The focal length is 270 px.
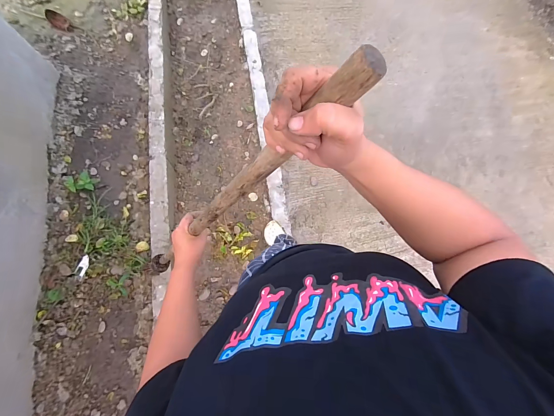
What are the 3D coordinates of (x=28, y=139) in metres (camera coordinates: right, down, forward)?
(-1.187, -0.326, 1.282)

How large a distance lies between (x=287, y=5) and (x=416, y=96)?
132.8 cm

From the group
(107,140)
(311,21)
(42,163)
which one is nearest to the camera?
(42,163)

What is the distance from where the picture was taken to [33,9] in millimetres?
1732

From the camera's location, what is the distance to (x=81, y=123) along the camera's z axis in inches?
58.40

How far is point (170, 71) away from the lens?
1.812 meters

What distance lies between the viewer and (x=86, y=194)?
1.385 metres

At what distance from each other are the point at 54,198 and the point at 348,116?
1.650 meters

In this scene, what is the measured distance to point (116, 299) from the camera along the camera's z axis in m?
1.258

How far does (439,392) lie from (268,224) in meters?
1.278

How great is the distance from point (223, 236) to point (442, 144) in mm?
1722

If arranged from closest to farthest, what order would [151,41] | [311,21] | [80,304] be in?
1. [80,304]
2. [151,41]
3. [311,21]

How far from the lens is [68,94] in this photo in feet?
5.133

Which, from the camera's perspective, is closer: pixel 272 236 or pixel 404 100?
pixel 272 236

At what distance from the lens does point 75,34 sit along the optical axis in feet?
5.671

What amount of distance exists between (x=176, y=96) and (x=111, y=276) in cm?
118.9

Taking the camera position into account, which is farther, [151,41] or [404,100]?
[404,100]

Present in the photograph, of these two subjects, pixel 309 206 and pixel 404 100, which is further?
pixel 404 100

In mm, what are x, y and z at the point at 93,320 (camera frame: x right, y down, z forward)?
(-834, 510, 1216)

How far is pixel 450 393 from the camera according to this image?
0.181m

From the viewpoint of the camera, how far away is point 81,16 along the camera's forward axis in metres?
1.787

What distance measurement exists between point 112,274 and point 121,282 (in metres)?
0.058

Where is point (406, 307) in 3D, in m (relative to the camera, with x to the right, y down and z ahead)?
(0.123, 0.094, 0.254)
